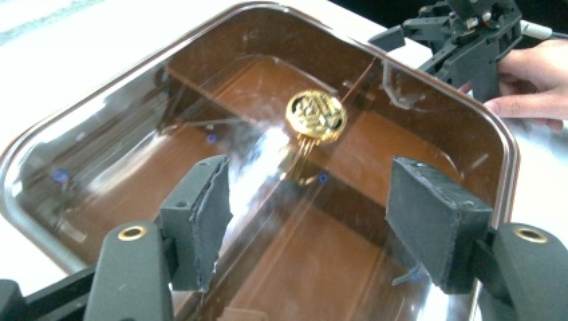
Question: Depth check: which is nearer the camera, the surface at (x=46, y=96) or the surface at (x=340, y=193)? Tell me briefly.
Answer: Closer: the surface at (x=340, y=193)

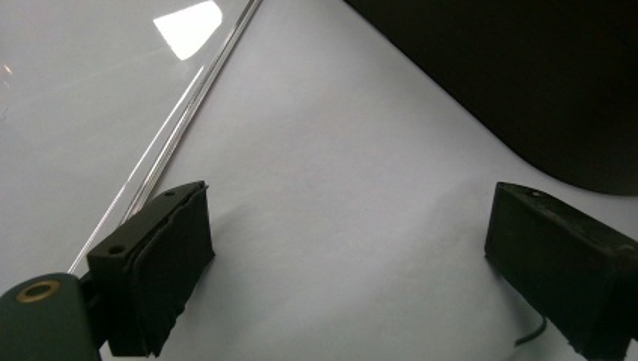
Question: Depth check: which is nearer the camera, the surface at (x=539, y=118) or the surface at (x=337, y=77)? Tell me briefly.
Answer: Closer: the surface at (x=539, y=118)

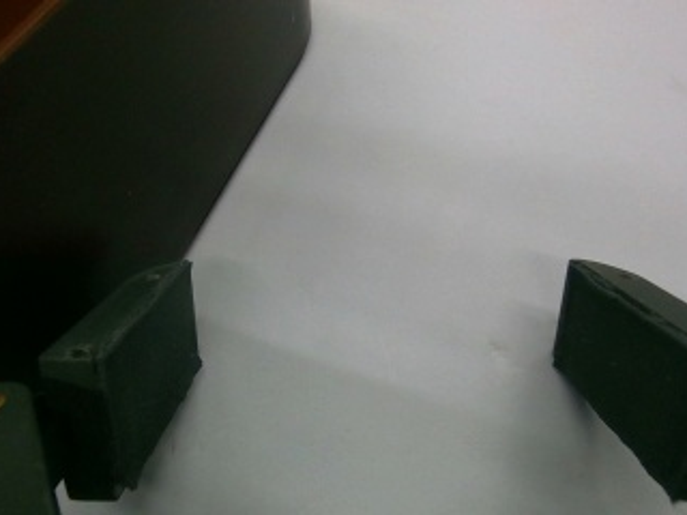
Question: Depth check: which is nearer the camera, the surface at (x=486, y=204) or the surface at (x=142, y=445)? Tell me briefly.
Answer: Closer: the surface at (x=142, y=445)

